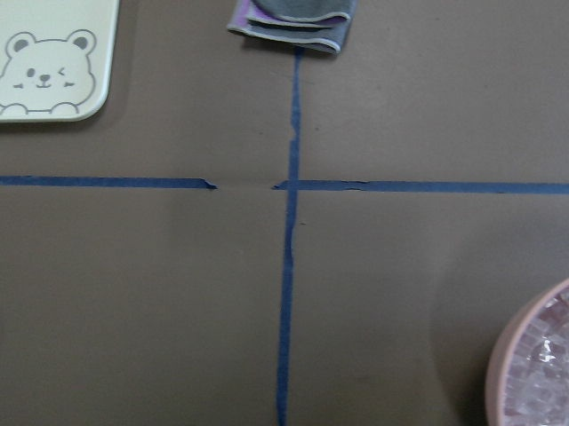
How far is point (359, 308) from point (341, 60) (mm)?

~245 mm

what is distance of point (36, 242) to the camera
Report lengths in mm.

The camera is 399 mm from point (36, 242).

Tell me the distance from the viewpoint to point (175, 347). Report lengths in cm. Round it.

I'd say 37 cm.

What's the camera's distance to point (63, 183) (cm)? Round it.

I'd say 41 cm.

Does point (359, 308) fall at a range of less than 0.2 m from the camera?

no

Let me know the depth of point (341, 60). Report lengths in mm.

Close to 416 mm.

